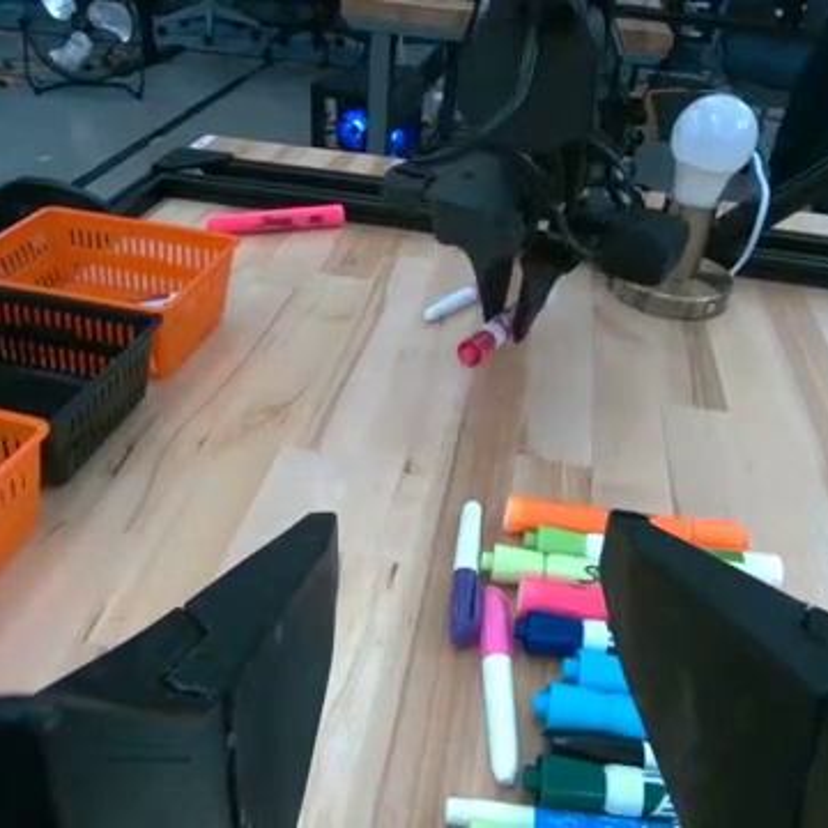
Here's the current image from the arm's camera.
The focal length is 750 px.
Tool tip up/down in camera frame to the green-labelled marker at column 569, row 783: Down
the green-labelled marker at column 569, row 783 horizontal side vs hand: Right
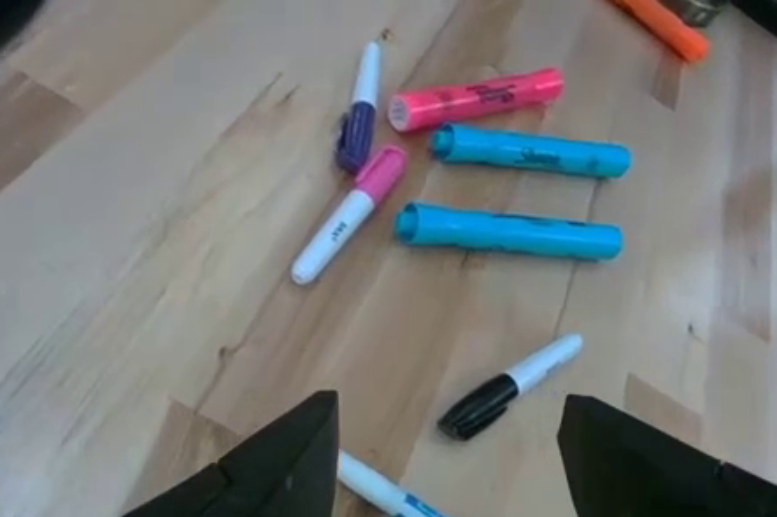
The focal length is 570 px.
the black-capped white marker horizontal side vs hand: Right
